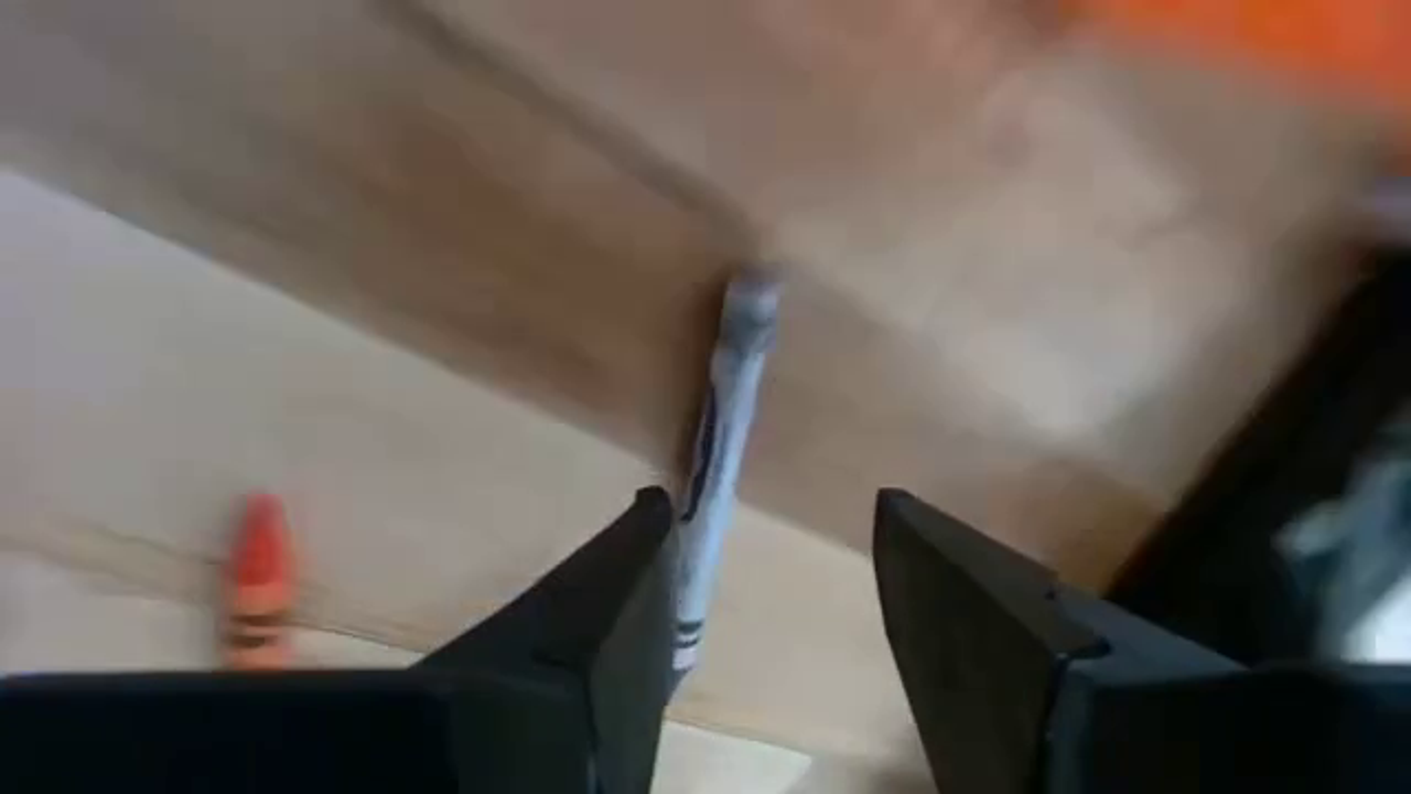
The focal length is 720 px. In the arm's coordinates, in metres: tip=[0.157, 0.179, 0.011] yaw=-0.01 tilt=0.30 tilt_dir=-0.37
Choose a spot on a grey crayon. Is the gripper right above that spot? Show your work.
Grey crayon: at (711, 497)
Where the gripper would land: (739, 435)
Gap right in the picture ≈ -0.005 m
Gap up in the picture ≈ -0.012 m
Picture right, in the arm's axes = (cos(yaw), sin(yaw)) = (cos(-0.01), sin(-0.01)) = (1.000, -0.010)
Picture up, in the arm's axes = (-sin(yaw), cos(yaw)) = (0.010, 1.000)
Move = gap right × picture right + gap up × picture up = -0.005 × (1.000, -0.010) + (-0.012) × (0.010, 1.000) = (-0.005, -0.012) m
Goal = tip + move = (0.157, 0.179) + (-0.005, -0.012) = (0.152, 0.167) m
Distance to move = √((-0.005)² + (-0.012)²) = 0.013 m
Lined up (within 0.02 m)? 0.013 < 0.02, so yes
